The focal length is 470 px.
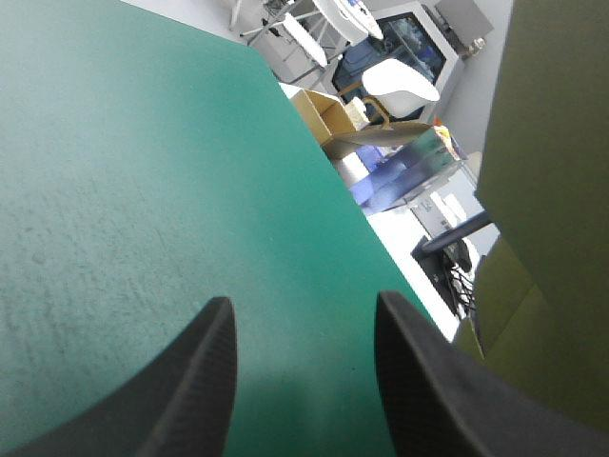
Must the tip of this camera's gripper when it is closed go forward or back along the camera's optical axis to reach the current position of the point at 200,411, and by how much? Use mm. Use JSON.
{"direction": "back", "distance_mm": 33}

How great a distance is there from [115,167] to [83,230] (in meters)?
0.086

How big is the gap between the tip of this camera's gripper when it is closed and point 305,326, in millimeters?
419

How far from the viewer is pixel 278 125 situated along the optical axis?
2.586ft

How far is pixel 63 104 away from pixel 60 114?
0.047 ft

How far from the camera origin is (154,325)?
1.218 ft

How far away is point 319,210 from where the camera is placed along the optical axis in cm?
72.5

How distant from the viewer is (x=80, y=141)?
423 mm

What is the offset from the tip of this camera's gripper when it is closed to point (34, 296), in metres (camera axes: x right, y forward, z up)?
(-0.177, 0.194, -0.029)

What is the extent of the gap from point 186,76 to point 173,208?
9.68 inches

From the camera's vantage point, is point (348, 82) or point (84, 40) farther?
point (348, 82)

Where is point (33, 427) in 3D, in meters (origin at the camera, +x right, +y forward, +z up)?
(-0.152, 0.271, -0.127)

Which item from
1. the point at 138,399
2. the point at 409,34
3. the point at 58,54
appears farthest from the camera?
the point at 409,34

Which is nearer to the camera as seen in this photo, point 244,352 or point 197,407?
point 197,407

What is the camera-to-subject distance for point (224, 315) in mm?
109

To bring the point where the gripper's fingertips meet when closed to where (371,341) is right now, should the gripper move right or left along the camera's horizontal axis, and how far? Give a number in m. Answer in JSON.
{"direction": "right", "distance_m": 0.092}

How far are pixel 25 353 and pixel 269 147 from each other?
1.566ft

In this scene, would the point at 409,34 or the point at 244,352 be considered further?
the point at 409,34

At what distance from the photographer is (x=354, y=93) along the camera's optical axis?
4.591 metres

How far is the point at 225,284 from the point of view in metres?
0.463

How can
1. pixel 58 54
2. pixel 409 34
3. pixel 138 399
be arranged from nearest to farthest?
pixel 138 399
pixel 58 54
pixel 409 34

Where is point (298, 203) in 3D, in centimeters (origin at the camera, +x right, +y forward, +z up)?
(-0.4, 68.3, 0.3)

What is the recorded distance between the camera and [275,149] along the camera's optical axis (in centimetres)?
72.4

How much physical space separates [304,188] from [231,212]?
0.692 ft

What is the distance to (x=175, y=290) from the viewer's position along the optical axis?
408mm

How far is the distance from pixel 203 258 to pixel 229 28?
3399 millimetres

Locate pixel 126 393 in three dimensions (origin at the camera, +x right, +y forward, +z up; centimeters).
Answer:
(-2.8, 7.6, -3.0)
